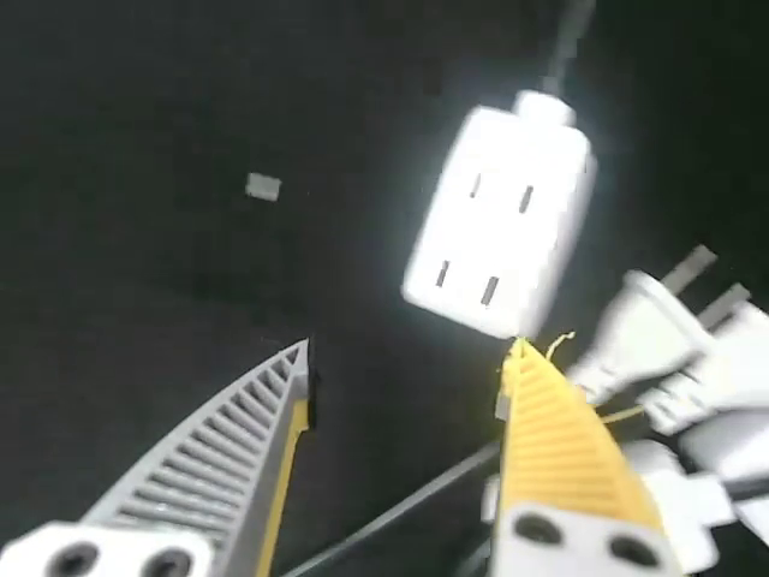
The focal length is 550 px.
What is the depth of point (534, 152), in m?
0.12
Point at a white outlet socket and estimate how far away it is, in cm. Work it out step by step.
Location: (500, 227)
Edges: (465, 325), (549, 95)
Apparent size = sqrt((549 - 465)**2 + (325 - 95)**2) = 245 px
True size ~ 5.5 cm
Depth = focal length * true size / apparent size = 550 * 5.5 / 245 = 12.3 cm
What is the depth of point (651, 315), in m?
0.13
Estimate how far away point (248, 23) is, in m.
0.14
